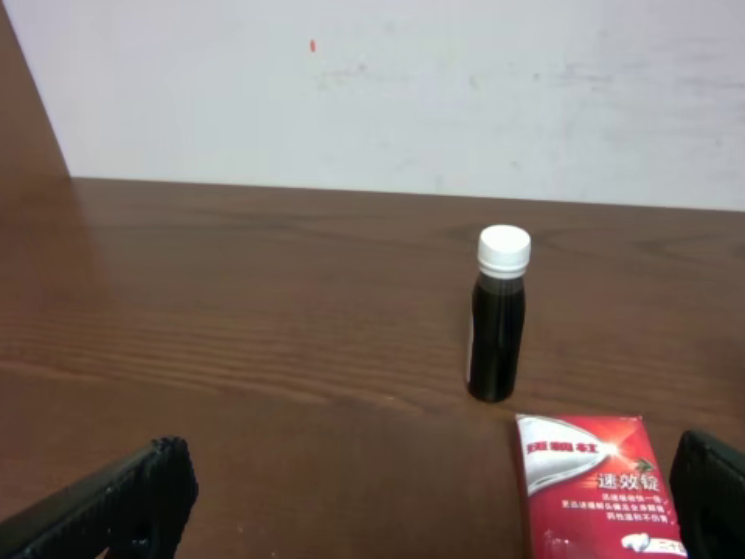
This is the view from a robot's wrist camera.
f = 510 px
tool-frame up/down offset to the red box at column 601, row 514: Down: 12.3 cm.
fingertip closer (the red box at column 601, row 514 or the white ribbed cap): The red box.
